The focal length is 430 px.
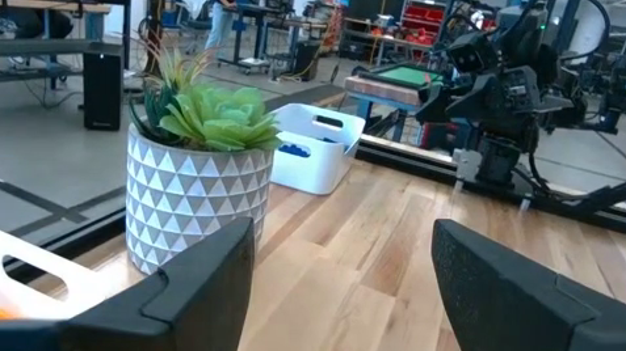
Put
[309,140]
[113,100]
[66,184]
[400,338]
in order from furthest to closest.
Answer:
[113,100], [66,184], [309,140], [400,338]

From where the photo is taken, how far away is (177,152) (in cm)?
33.0

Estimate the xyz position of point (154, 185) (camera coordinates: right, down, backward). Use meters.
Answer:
(-0.127, 0.008, -0.341)

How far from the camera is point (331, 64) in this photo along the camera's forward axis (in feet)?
17.498

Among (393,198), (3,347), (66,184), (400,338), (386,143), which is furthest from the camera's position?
(66,184)

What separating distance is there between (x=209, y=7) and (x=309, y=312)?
17.527ft

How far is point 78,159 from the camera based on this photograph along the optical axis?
273.7cm

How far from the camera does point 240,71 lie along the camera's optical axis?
543.2cm

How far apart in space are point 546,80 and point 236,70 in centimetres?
522.1

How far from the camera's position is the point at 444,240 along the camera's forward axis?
10.0 centimetres

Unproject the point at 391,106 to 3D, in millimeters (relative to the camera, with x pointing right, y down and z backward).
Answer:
(336, -296, -1815)

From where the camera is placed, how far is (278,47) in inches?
208.01

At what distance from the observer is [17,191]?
2238 millimetres

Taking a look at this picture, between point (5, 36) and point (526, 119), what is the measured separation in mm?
4156

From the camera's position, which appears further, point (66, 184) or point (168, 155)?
point (66, 184)

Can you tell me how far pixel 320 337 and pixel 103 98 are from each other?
340.3 cm

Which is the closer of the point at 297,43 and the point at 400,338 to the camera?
the point at 400,338

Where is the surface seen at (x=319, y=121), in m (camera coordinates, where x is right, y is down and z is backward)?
(0.012, -0.099, -0.768)

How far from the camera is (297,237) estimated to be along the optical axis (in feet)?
1.596

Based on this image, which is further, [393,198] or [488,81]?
[393,198]

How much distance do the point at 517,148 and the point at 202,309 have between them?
714mm

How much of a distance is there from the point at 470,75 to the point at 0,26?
13.455 feet

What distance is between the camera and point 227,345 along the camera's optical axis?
0.278 feet
